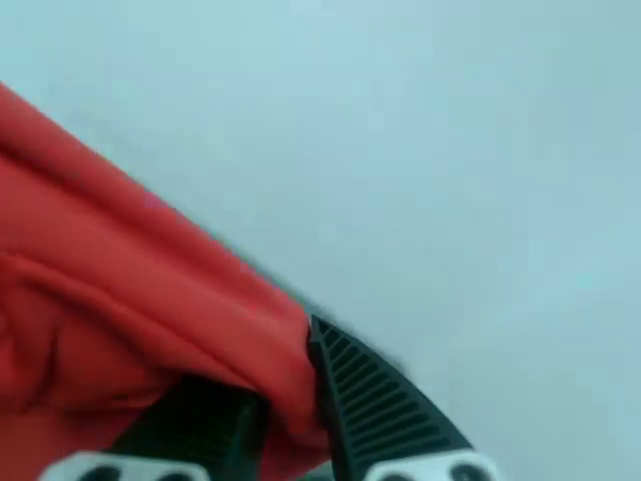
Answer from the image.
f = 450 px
Query: Could you check if the point at (x=220, y=461) is closer to the camera than 5 cm? (yes/no)
Result: no
Query: distance from camera to the point at (x=118, y=458)?
Result: 7.3 cm
Query: Tell me the distance from the camera to the point at (x=164, y=428).
Result: 8.5 cm
